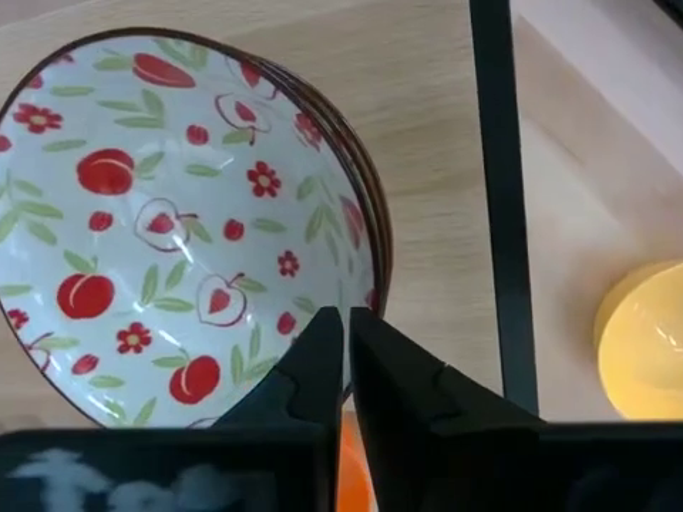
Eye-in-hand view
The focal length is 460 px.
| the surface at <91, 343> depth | 0.138 meters |
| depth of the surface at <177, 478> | 0.035 meters |
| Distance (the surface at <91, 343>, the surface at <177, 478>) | 0.122 meters |
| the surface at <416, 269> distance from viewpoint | 0.191 meters |
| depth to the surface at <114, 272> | 0.144 meters |
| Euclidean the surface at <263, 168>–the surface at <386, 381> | 0.085 meters |
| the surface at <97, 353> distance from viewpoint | 0.138 meters |
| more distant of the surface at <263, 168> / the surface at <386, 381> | The surface at <263, 168> |
